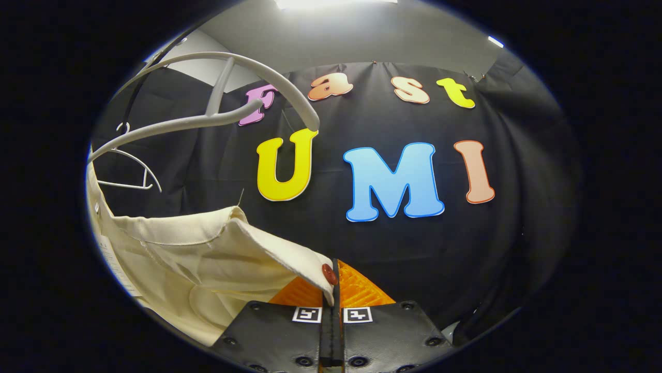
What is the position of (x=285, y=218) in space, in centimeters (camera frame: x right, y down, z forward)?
(-16.0, 11.1, 54.3)

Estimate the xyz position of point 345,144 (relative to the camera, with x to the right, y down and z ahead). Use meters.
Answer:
(0.050, -0.188, 0.575)

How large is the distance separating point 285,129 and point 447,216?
732 millimetres

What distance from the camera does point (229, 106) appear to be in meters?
0.771

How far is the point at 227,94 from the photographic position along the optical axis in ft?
2.702

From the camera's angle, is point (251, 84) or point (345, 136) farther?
point (251, 84)

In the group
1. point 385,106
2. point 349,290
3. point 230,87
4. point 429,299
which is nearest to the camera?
point 349,290

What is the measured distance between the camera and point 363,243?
0.484 meters

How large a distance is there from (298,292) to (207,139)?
101.4 cm

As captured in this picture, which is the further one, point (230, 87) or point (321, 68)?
point (230, 87)

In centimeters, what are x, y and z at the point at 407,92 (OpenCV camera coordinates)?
(34.8, -50.8, 57.3)

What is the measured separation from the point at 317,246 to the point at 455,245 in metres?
0.486

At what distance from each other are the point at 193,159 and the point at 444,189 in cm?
120.5

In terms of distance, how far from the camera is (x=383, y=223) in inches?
19.30

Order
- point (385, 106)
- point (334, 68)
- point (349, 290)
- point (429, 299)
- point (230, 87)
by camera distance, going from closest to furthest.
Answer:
1. point (349, 290)
2. point (429, 299)
3. point (385, 106)
4. point (334, 68)
5. point (230, 87)

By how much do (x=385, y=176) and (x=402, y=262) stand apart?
1.066 feet

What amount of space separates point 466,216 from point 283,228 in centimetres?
65.4

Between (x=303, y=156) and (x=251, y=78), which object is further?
(x=251, y=78)

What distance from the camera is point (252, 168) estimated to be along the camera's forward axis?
0.627 meters

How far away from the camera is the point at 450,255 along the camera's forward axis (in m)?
0.425

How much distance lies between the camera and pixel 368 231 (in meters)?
0.491

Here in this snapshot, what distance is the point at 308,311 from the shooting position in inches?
2.44

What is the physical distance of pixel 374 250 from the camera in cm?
47.4
